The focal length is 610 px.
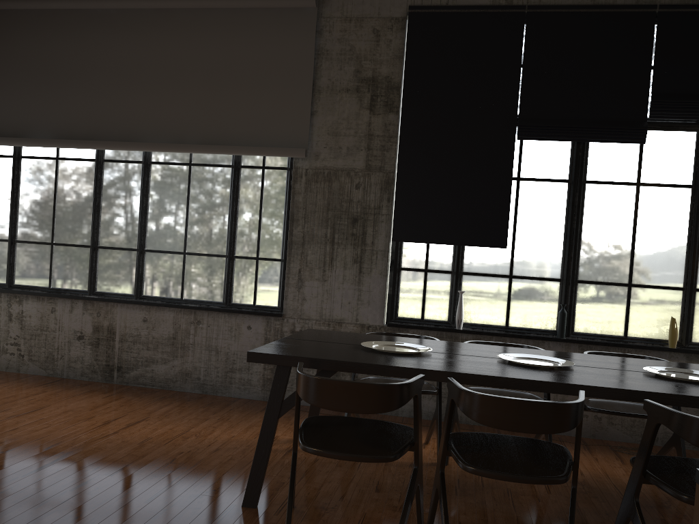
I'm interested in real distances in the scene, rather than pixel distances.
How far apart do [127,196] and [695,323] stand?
251 inches

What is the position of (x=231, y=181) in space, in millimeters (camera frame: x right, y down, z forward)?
(-1359, -1145, 6944)

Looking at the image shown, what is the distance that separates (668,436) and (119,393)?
19.0 ft

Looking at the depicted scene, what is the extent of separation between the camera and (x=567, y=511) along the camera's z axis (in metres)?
4.20

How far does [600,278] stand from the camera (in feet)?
20.6

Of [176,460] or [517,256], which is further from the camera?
[517,256]

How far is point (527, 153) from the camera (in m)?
6.38

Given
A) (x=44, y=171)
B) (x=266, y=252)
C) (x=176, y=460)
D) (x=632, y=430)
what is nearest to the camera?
(x=176, y=460)

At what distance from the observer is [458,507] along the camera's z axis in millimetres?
4123

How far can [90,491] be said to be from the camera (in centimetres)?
396

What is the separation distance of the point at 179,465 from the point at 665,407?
131 inches

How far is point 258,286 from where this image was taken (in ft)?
22.7

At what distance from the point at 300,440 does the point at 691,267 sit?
467 cm

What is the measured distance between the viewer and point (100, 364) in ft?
23.5

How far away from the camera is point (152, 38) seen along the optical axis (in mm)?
6933

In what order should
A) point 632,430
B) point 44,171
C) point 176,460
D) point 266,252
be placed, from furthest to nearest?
1. point 44,171
2. point 266,252
3. point 632,430
4. point 176,460

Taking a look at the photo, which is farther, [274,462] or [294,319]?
[294,319]

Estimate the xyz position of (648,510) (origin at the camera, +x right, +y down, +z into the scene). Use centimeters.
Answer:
(215, 164, 434)

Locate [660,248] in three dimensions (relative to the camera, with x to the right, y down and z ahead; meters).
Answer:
(3.17, -0.34, 6.16)

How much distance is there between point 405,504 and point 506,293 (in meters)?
3.46

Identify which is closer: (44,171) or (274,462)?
(274,462)

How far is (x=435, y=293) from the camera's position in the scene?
6566 millimetres

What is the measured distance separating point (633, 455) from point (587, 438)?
0.56 meters
